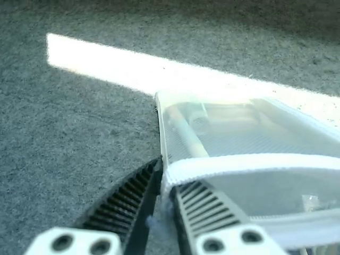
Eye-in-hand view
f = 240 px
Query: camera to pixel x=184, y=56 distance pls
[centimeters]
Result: 32.7 cm
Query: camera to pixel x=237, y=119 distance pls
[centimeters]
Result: 28.1 cm
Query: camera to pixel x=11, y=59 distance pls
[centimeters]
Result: 32.8 cm
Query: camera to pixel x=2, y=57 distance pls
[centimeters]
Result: 33.0 cm
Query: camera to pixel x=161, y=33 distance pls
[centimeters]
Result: 34.5 cm
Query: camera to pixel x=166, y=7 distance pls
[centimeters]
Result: 36.5 cm
